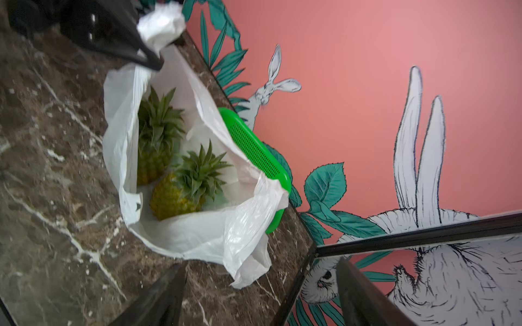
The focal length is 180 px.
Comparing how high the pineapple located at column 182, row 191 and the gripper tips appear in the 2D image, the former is higher.
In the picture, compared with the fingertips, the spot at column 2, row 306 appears lower.
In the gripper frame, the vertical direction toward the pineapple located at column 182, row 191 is down.
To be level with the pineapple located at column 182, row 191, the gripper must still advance 0.210 m.
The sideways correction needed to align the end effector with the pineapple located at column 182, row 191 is 0.139 m left.
